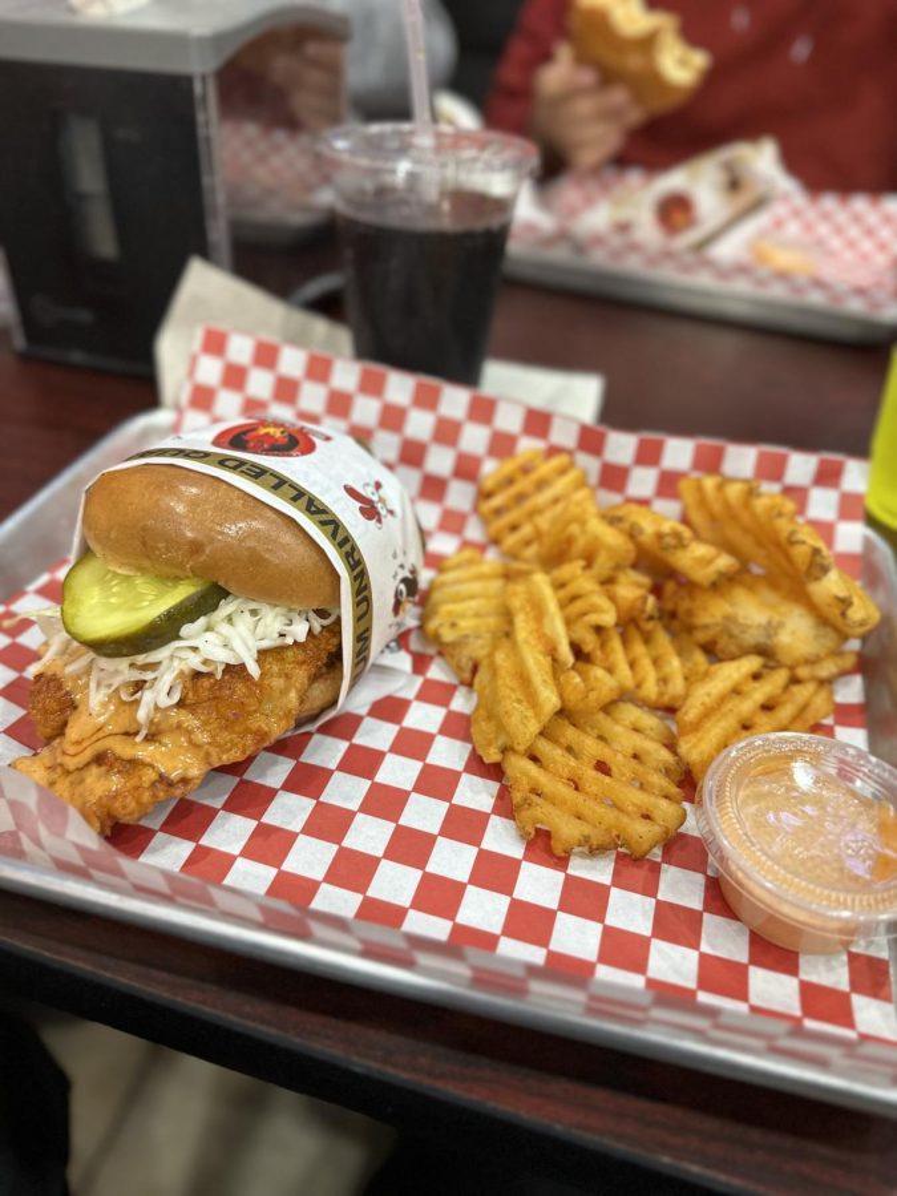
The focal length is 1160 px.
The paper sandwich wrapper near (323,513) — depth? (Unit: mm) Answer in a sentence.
Measured from the camera, the paper sandwich wrapper near (323,513) is 410 mm away.
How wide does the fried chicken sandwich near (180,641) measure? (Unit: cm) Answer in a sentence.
Width-wise, the fried chicken sandwich near (180,641) comes in at 9.7 cm.
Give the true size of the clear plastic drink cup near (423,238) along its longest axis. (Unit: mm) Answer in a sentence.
Lengthwise, the clear plastic drink cup near (423,238) comes in at around 118 mm.
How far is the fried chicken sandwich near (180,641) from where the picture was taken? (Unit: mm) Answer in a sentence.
Along the camera's viewing axis, the fried chicken sandwich near (180,641) is 398 mm out.
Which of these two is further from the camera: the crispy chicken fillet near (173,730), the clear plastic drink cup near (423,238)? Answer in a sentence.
Of the crispy chicken fillet near (173,730) and the clear plastic drink cup near (423,238), the camera is farther from the clear plastic drink cup.
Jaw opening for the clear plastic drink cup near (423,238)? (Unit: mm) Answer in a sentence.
Side to side, the width of the clear plastic drink cup near (423,238) is about 80 mm.
